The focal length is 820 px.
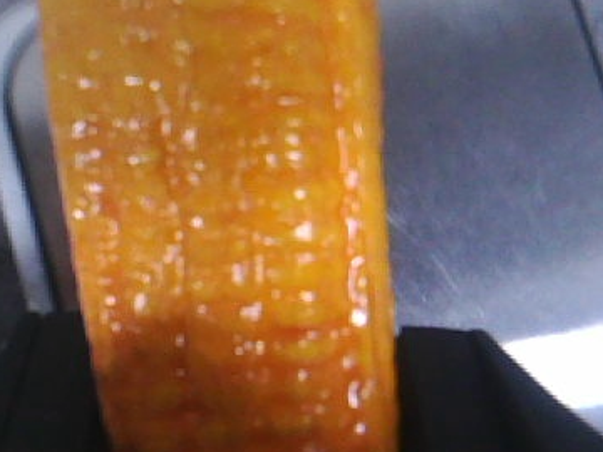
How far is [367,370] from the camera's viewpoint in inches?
3.72

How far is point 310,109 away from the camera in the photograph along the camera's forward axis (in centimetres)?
9.0

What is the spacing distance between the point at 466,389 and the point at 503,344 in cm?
8.3

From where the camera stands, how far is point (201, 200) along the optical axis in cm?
9.0

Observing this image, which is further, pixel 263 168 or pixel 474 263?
pixel 474 263

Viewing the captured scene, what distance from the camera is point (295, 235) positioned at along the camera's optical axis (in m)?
0.091

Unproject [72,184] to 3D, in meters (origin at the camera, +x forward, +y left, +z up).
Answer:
(0.092, 0.026, 0.005)

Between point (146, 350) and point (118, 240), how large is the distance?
0.013 metres

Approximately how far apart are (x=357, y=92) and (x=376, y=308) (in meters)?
0.025

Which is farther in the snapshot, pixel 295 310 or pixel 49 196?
pixel 49 196

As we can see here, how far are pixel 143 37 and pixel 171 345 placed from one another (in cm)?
3.4

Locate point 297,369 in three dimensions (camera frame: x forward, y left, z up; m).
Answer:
(0.092, 0.000, -0.016)

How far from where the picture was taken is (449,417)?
0.095 metres

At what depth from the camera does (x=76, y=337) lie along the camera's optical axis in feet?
0.342

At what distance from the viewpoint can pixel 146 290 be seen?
91 mm

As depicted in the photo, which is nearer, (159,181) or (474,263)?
(159,181)

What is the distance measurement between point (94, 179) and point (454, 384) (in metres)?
0.049

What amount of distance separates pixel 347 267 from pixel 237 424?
0.021m

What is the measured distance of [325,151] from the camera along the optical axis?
9.1cm

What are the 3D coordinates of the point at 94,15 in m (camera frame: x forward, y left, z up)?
(0.087, 0.022, 0.023)

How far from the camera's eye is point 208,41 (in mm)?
88
